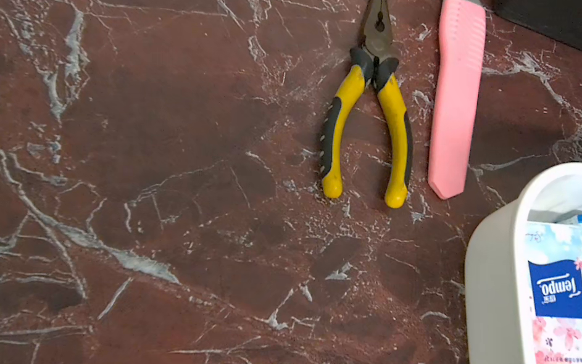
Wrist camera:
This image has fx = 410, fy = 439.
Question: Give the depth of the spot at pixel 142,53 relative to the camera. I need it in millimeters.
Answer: 251 mm or so.

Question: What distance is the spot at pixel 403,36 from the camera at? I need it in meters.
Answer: 0.293 m.

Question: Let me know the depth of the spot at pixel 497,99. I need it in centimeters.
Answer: Roughly 29.3 cm from the viewpoint.

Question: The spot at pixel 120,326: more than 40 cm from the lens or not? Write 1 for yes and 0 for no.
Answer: 0

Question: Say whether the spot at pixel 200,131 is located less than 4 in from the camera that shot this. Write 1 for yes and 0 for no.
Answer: 0

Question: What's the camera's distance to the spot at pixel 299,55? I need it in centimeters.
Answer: That's 27.2 cm.

